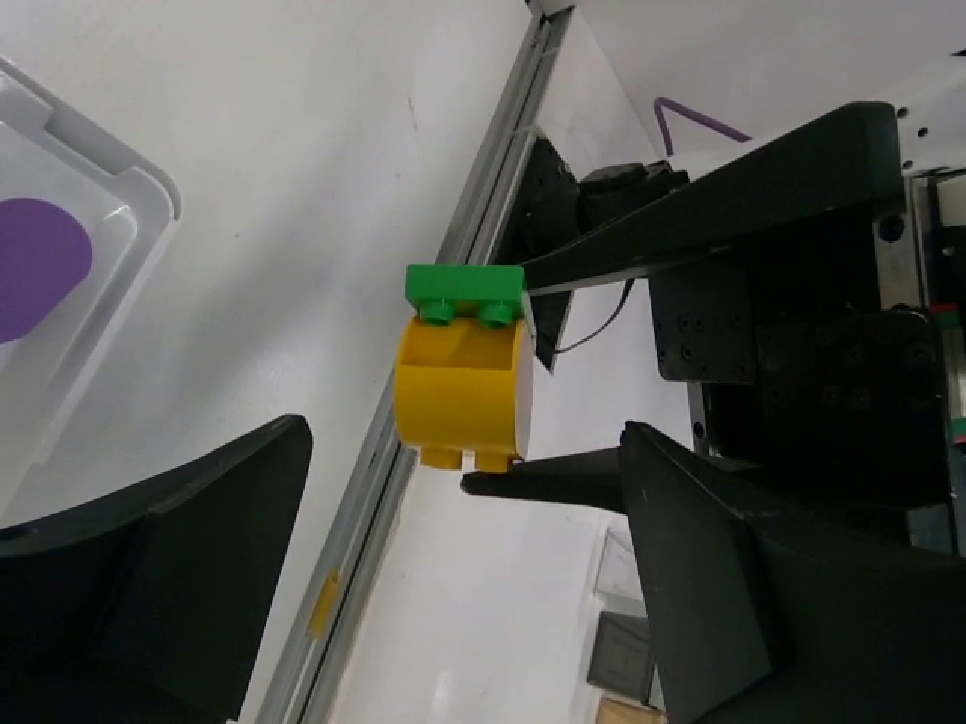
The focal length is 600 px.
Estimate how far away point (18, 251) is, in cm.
22.5
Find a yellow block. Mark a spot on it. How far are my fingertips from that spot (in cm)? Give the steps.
Where the fingertips would meet: pixel (458, 433), depth ≈ 14.9 cm
Yellow block: pixel (464, 373), depth ≈ 15.4 cm
Ahead = object depth − fingertip depth = 15.4 − 14.9 = 0.5 cm
Right of the fingertips ≈ 0.1 cm
Down from the fingertips ≈ -1.5 cm
Distance = √(ahead² + right² + down²) = √(0.5² + 0.1² + (-1.5)²) = 1.6 cm
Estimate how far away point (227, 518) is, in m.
0.104
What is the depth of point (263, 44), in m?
0.354
